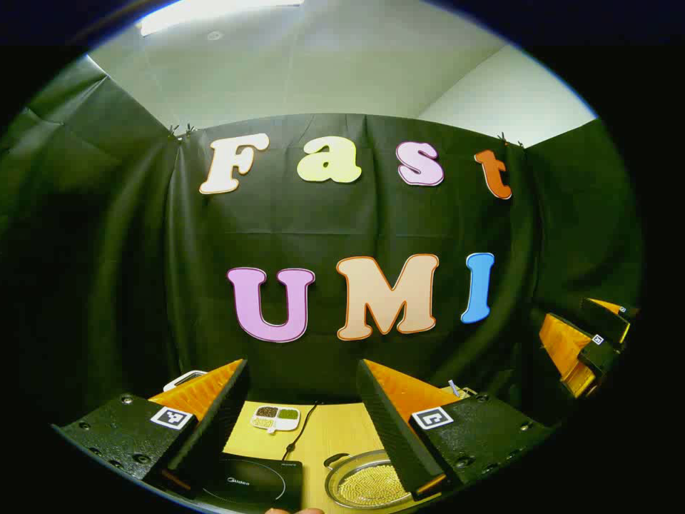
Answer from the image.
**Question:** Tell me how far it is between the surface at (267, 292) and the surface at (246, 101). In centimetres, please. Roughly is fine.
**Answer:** Around 163 cm

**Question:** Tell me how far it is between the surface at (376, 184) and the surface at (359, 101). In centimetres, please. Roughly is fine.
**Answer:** Around 152 cm

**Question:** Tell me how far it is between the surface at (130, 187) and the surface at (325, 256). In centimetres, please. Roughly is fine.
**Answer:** Around 79 cm

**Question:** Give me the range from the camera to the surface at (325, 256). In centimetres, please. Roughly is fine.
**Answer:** Around 76 cm

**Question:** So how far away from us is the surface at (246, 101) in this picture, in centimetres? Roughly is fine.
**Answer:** Around 124 cm

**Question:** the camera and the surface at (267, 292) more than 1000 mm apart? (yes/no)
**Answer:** No

